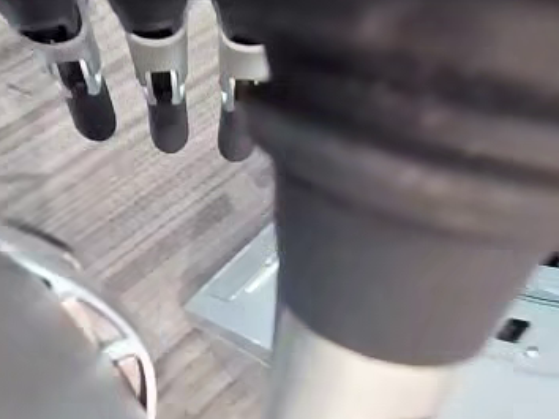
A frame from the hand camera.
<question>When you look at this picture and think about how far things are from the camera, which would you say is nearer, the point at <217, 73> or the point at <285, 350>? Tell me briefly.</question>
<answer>The point at <285, 350> is nearer the lens.</answer>
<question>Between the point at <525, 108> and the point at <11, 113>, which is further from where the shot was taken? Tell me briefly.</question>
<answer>It's the point at <11, 113>.</answer>
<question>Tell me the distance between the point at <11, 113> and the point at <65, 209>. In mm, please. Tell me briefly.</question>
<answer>The distance is about 122mm.</answer>
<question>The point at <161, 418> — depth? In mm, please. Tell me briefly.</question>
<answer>Around 593mm.</answer>
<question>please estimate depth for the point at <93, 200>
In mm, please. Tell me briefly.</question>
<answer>Close to 561mm.</answer>
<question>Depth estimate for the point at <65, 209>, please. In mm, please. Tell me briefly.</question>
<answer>Roughly 544mm from the viewpoint.</answer>
